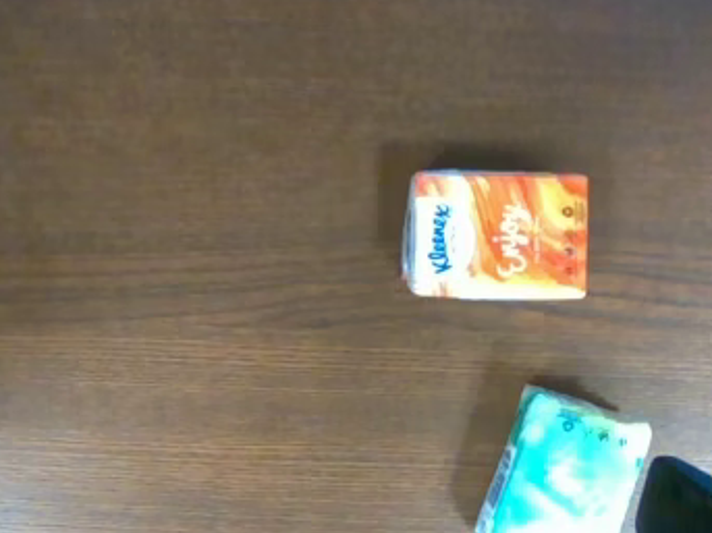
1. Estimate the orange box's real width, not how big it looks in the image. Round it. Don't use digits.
two inches
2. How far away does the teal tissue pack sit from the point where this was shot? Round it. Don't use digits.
eleven inches
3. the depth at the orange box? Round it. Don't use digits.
eleven inches
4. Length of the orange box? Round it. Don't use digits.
three inches
